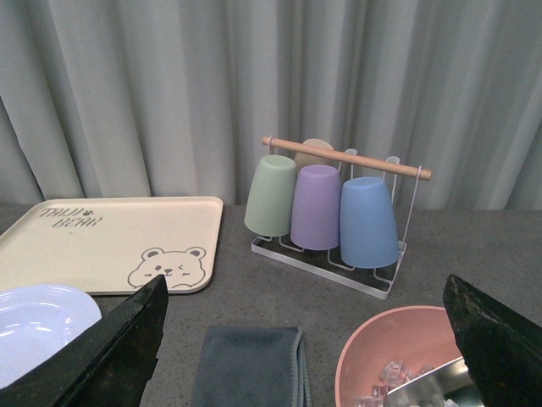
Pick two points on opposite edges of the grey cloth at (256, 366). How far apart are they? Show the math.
True size ≈ 12.3 cm
Edge pixels: (198, 366), (306, 366)
Size in pixels = 306 − 198 = 108 px
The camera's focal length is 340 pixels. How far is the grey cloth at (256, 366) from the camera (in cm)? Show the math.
Distance = focal length × true size ÷ size in pixels = 340 × 12.3 ÷ 108 = 38.7 cm
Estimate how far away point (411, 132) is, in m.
0.673
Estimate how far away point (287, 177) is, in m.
0.478
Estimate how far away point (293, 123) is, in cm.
67.0
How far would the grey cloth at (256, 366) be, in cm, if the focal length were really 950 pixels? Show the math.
Distance = focal length × true size ÷ size in pixels = 950 × 12.3 ÷ 108 = 108.2 cm
